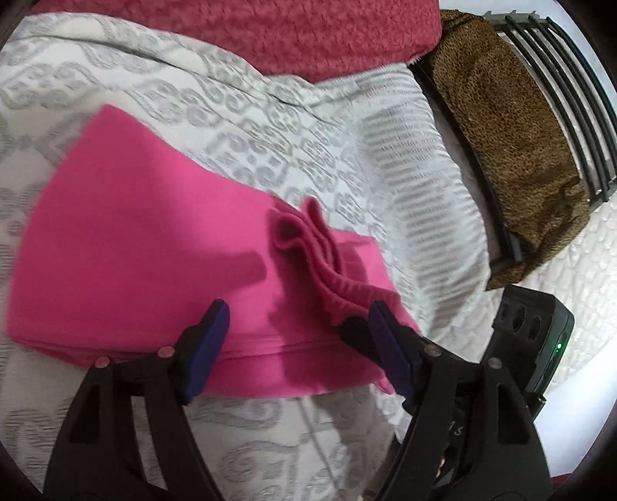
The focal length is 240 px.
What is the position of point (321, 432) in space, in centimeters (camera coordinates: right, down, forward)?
(1.5, 13.8, 13.7)

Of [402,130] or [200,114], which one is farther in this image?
[402,130]

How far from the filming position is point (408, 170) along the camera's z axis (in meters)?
0.462

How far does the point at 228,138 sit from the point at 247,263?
0.480 ft

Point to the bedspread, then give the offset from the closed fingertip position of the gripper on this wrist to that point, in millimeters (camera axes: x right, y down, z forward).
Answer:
(231,104), offset (-87, -216, 119)

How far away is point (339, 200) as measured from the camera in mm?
354

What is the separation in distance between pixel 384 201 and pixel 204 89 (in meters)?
0.409

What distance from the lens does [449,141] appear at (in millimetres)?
656

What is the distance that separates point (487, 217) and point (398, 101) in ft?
1.758

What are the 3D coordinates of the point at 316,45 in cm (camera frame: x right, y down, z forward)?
(2.8, -36.3, 30.6)

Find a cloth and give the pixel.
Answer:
(509,127)

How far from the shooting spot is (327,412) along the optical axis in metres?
0.152

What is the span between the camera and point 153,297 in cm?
9.7

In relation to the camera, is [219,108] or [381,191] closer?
[219,108]

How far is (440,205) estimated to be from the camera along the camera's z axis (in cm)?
45.3

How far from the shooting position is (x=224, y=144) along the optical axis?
210 mm

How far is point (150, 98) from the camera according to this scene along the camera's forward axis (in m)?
0.153

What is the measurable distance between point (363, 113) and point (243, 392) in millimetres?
547

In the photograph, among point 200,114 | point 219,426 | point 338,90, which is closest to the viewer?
point 219,426
